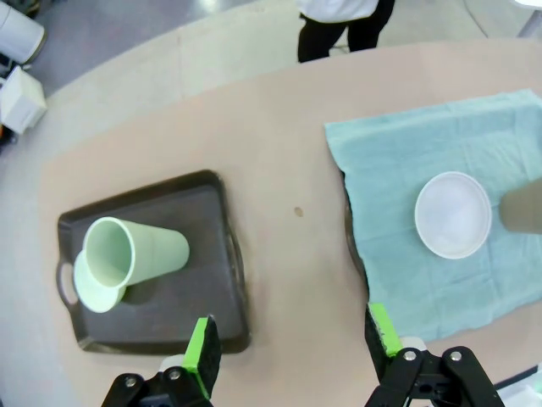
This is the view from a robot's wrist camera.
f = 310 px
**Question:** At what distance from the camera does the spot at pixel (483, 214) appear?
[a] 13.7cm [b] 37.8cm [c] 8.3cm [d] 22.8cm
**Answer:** b

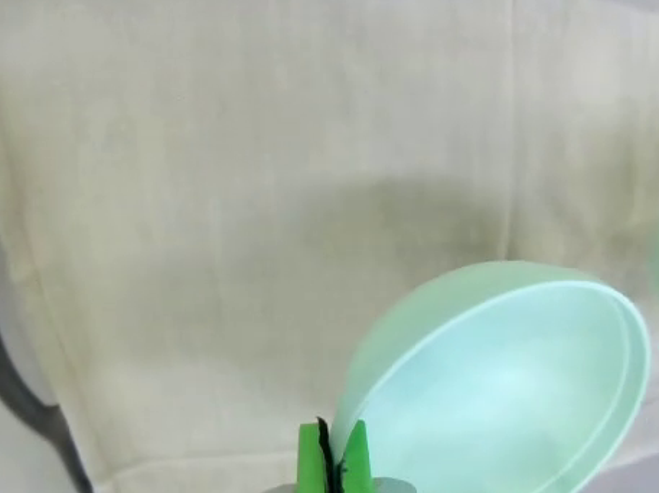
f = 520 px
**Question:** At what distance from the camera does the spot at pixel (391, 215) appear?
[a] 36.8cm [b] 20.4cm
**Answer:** b

